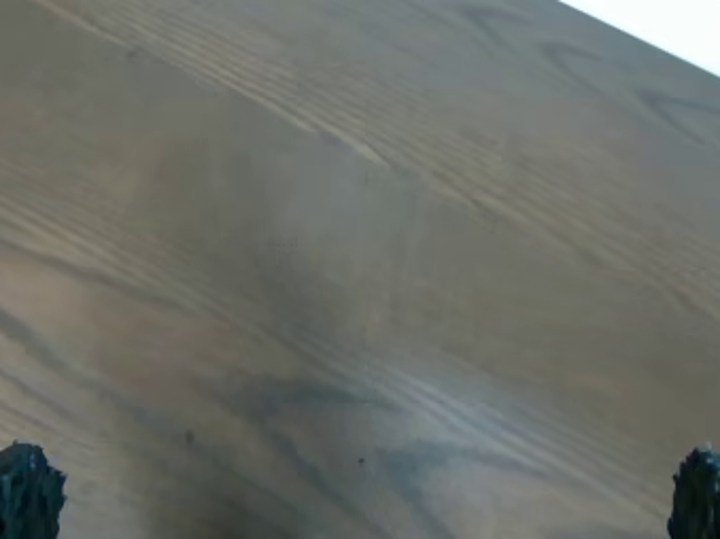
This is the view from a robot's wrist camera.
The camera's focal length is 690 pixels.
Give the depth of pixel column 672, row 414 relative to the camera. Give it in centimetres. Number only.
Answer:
46.8
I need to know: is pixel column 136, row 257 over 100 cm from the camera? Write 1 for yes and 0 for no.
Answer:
0
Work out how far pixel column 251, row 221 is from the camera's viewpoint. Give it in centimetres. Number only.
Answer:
46.2
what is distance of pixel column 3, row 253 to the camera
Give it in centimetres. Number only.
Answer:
40.2
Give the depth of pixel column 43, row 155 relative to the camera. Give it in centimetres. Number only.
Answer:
44.6
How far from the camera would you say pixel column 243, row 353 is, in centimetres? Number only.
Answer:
40.9
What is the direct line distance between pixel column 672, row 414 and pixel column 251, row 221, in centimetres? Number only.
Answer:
31.3
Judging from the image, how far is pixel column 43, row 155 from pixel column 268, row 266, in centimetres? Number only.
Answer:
16.2
